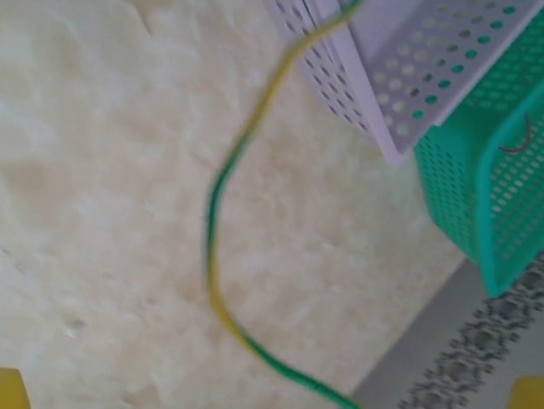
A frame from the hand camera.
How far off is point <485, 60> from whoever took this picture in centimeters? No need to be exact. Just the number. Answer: 33
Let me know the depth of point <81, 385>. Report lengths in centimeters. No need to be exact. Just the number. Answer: 34
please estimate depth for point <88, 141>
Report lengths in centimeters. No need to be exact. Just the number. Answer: 26
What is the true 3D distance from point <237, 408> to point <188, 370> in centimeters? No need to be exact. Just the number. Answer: 11
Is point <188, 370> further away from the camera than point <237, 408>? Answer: no
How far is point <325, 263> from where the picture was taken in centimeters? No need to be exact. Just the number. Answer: 47
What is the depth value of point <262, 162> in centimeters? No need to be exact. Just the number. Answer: 35
